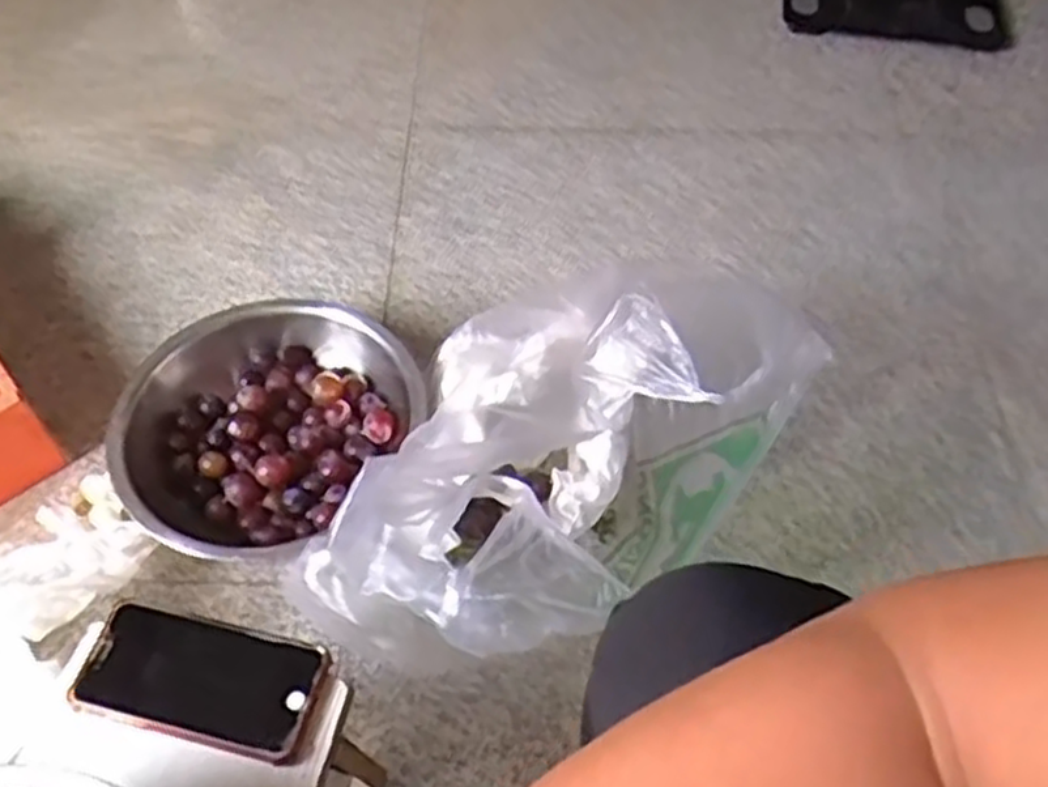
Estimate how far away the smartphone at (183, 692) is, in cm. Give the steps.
Opposite edges: (92, 648), (311, 710)
Real size parallel to the image plane ≈ 13.3 cm
Size in pixels = √((311 - 92)² + (710 - 648)²) = 228 px
Focal length ≈ 930 px
Distance = focal length · real size / size in pixels = 930 · 13.3 / 228 = 54.2 cm
